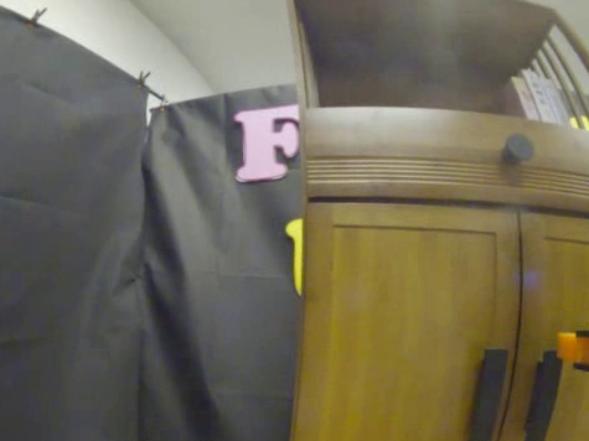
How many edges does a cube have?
Twelve edges
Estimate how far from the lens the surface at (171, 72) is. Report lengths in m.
Approx. 2.51 m
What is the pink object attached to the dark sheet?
It is a decorative letter F.
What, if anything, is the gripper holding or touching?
The gripper does not appear to be holding anything in this view.
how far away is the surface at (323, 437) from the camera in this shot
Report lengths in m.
Approx. 0.53 m
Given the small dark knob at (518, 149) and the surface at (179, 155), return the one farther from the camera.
The surface at (179, 155)
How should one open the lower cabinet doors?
Pull the dark handles gently outward.
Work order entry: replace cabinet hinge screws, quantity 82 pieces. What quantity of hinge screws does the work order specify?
82 pieces
